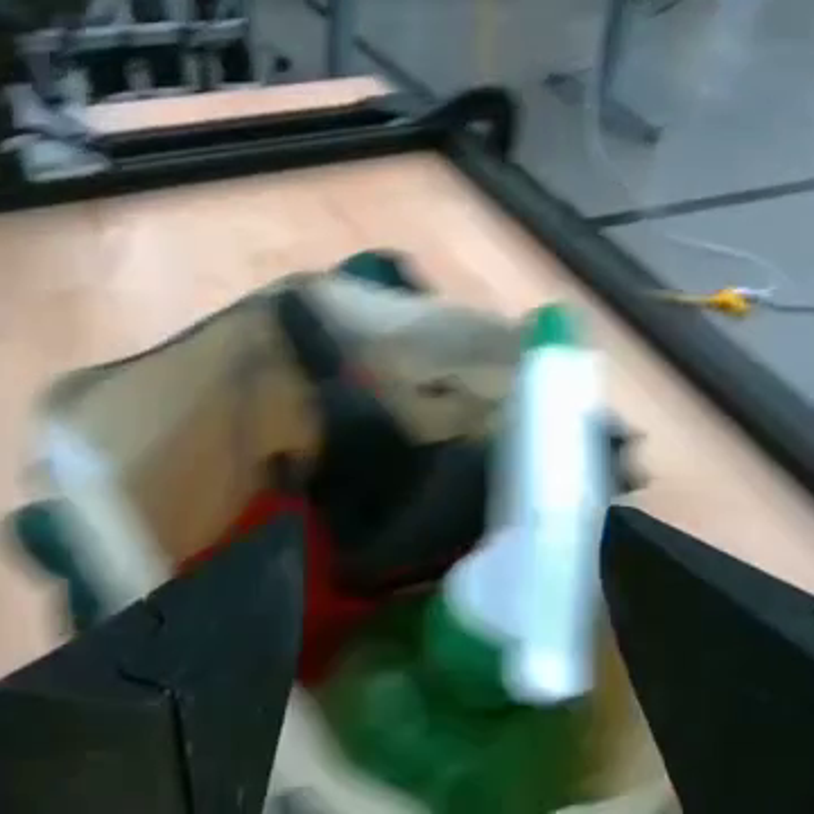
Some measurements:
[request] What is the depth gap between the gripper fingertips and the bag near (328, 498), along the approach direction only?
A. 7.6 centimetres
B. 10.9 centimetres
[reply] B.
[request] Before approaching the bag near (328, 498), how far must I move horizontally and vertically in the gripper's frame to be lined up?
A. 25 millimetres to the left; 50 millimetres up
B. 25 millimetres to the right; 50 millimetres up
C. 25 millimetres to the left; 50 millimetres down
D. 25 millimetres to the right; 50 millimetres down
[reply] C.
